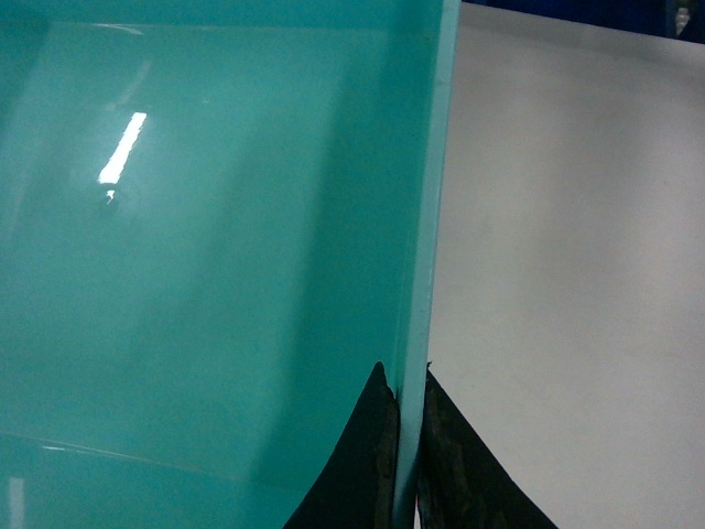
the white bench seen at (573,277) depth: 28cm
